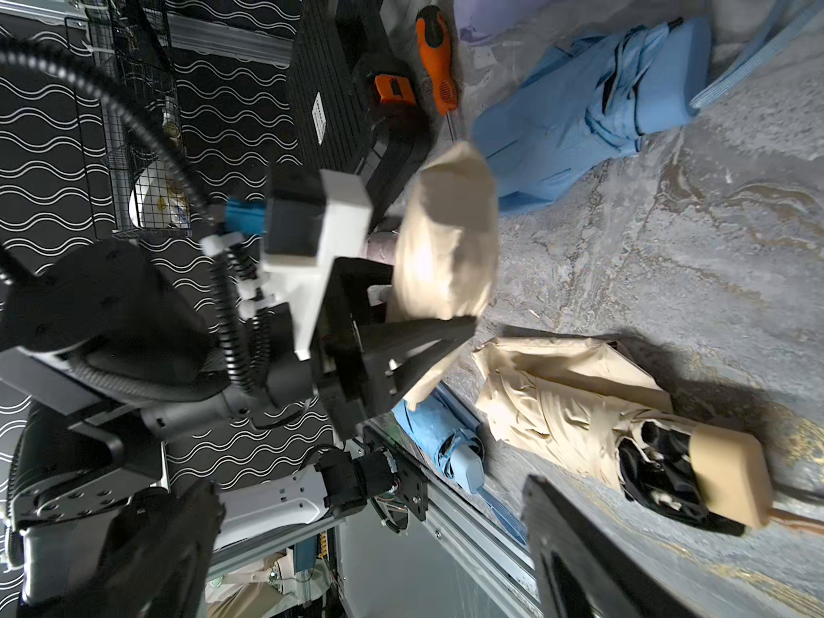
Question: Side offset from my fingertips to the orange-handled screwdriver located at <439, 65>? (in centimetres) Roughly is fine.
Answer: 7 centimetres to the right or so.

Question: Forward gap along the gripper's axis between gripper tips and the orange-handled screwdriver located at <439, 65>? (in centimetres) Roughly is fine.
Answer: About 39 centimetres along the axis.

